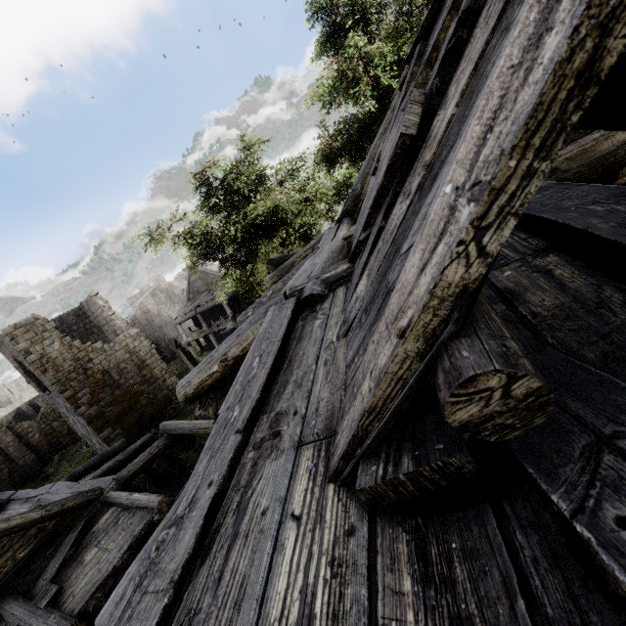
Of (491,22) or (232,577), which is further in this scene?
(491,22)

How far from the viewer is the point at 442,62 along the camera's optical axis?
1.80 meters

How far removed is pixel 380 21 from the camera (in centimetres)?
1185

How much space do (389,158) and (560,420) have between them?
5.93 ft

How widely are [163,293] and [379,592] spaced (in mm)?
52957

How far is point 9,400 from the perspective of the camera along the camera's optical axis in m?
75.1

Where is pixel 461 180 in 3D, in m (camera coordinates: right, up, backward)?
(0.41, 0.37, -0.86)

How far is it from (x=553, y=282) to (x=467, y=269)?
1.21 meters

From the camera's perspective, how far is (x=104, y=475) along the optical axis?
10.0 metres

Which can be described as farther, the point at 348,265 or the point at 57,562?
the point at 57,562

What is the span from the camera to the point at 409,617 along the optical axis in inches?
32.2

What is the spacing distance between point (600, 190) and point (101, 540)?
9.94 metres

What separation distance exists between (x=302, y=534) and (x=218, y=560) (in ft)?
1.33

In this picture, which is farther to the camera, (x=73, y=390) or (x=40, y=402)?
(x=40, y=402)

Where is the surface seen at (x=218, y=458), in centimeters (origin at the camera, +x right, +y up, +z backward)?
(-54, -83, -179)

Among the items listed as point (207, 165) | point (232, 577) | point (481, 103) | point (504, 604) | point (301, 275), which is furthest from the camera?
point (207, 165)

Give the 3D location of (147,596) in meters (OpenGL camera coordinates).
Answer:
(-0.67, -1.14, -1.26)

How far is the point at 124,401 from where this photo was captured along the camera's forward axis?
70.0 feet

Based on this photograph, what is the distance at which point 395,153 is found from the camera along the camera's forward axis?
2049mm

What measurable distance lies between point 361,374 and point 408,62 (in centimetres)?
601

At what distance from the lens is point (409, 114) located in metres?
1.94

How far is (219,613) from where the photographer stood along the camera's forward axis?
1.10 meters

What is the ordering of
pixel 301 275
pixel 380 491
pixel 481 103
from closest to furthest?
pixel 481 103, pixel 380 491, pixel 301 275
